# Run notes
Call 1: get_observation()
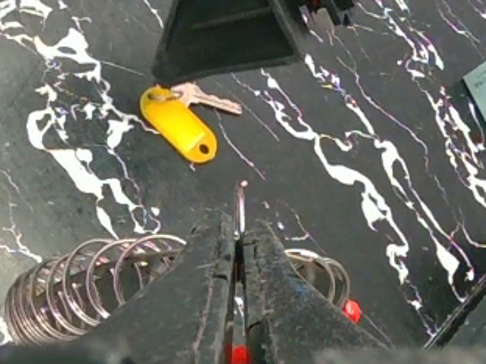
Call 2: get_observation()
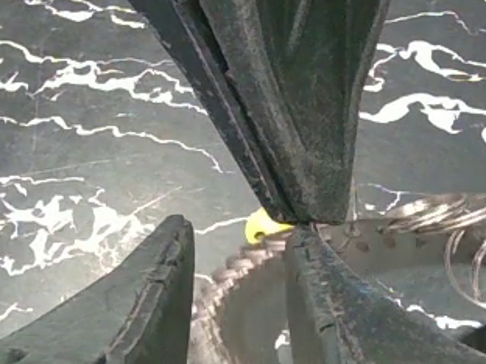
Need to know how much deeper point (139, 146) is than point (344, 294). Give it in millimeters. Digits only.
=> 303
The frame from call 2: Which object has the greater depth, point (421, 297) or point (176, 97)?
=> point (176, 97)
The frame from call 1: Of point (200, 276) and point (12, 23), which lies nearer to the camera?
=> point (200, 276)
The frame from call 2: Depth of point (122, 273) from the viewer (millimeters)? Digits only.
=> 107
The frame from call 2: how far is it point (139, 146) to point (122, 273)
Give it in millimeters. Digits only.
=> 297
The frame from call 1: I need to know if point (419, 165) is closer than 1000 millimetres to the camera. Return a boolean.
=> True
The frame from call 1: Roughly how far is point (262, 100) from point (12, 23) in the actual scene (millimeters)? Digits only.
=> 145
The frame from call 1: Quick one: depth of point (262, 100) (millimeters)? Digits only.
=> 397
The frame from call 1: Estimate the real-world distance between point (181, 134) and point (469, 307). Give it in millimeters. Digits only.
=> 211
